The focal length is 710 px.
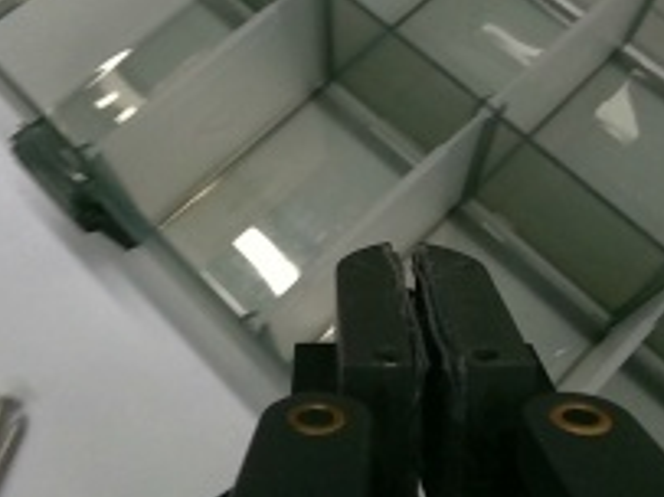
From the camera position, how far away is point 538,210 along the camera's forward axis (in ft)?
0.49

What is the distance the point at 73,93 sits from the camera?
0.623 feet

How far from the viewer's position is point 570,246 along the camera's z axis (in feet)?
0.49

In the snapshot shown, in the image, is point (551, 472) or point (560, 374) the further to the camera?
point (560, 374)

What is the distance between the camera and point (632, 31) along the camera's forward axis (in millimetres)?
180

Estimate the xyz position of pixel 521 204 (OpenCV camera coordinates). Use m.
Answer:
(0.042, -0.010, 0.155)

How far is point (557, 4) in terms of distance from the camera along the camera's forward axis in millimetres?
193

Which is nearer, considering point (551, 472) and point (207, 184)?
point (551, 472)

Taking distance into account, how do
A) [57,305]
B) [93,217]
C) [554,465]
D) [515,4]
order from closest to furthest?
[554,465]
[93,217]
[57,305]
[515,4]

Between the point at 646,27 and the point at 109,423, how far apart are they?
169 mm

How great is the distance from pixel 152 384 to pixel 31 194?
0.197 ft

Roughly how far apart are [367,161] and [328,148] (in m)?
0.01

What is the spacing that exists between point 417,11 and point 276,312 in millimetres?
107

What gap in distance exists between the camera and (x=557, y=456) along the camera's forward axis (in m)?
0.06

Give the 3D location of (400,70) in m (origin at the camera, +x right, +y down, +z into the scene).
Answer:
(0.015, -0.038, 0.153)

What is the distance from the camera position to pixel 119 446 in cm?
15.8

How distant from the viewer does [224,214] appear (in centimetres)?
17.5

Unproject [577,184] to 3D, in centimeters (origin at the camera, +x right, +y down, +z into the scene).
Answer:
(4.5, -1.2, 13.1)

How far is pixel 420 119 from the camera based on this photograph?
0.540ft

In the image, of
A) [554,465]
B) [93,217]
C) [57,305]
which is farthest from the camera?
[57,305]

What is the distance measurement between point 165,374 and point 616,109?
0.13m
